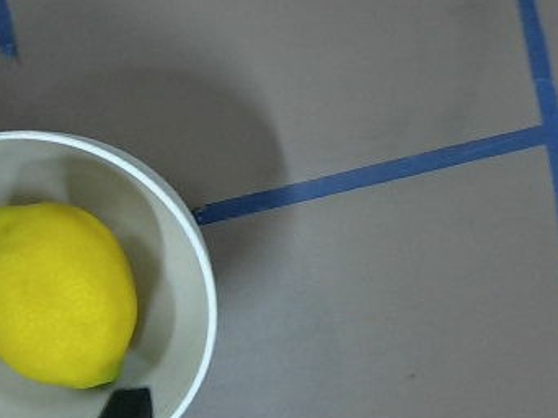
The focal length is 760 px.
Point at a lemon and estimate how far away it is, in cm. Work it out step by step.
Pixel: (49, 284)
Endpoints: (50, 203), (50, 382)
Size in the image = 382 − 203 = 179 px
Real size ≈ 7.9 cm
Distance from the camera = focal length × real size / size in the image = 760 × 7.9 / 179 = 33.5 cm
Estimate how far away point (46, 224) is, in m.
0.33
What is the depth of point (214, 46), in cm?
36.0
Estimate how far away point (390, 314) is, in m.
0.39
